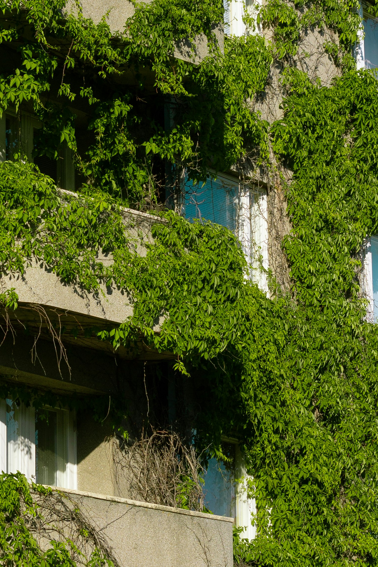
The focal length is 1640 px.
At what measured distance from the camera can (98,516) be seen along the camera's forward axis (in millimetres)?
18947

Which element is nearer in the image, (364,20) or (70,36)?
(70,36)

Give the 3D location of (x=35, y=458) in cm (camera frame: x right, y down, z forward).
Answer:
(-193, 221, 2072)

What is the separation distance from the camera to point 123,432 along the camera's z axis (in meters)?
21.3

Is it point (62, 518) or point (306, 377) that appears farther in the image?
point (306, 377)

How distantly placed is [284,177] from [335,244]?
128 centimetres

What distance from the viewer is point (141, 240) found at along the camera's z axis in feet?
66.8

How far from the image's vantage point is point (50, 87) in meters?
21.9

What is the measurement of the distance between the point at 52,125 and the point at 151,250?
2420mm

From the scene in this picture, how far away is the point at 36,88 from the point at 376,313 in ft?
26.4

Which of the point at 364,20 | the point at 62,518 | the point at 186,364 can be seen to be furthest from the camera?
the point at 364,20

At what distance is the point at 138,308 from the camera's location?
19.9 metres

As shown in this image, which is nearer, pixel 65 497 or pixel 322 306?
pixel 65 497

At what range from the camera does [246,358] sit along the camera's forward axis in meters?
23.0

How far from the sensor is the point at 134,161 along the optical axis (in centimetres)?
2245

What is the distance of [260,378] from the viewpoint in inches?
911

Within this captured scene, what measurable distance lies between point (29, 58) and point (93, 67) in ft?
5.33

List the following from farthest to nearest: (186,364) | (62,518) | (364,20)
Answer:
(364,20) > (186,364) > (62,518)

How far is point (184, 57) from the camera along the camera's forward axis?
22.0 metres

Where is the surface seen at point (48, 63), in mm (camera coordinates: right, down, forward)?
(-1784, -2798, 20729)

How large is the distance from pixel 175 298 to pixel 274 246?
4591 mm

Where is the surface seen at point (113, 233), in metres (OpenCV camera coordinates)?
(-0.92, -0.61, 19.79)

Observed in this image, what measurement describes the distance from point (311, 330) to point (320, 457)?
6.18 ft
